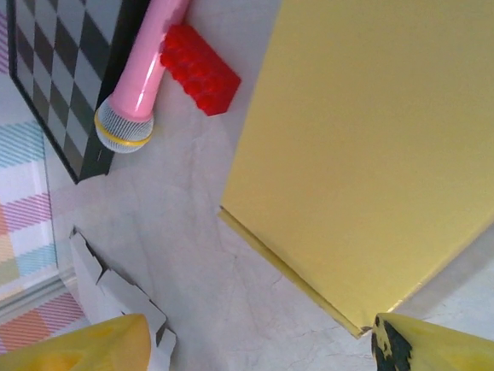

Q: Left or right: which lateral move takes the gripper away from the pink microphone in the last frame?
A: right
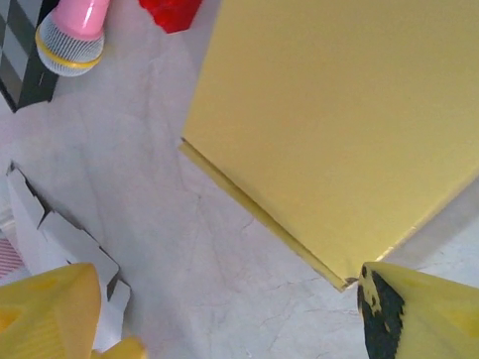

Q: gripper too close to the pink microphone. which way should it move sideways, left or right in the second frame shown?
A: right
